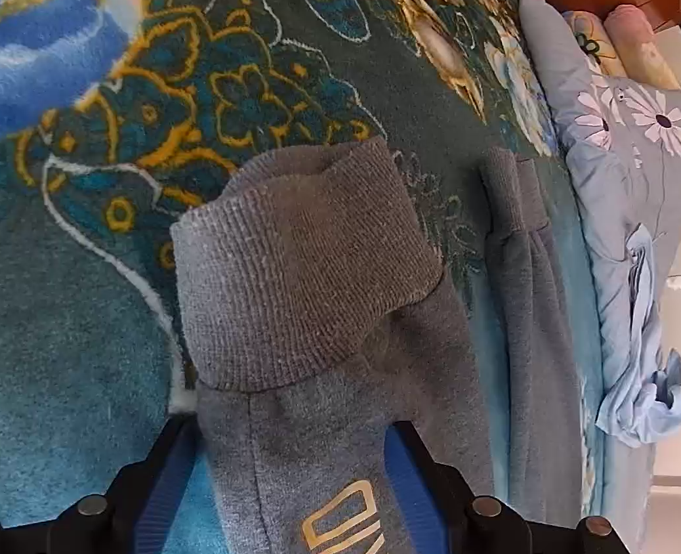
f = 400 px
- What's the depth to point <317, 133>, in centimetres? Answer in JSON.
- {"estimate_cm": 16.6}
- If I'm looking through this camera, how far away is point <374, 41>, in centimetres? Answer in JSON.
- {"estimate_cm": 22.3}
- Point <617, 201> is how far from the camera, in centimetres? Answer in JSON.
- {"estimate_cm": 48.7}
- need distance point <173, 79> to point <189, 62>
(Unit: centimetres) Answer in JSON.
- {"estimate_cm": 1.2}
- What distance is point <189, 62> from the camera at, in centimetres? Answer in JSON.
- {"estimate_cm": 12.8}
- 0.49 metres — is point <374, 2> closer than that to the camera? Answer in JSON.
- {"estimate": true}
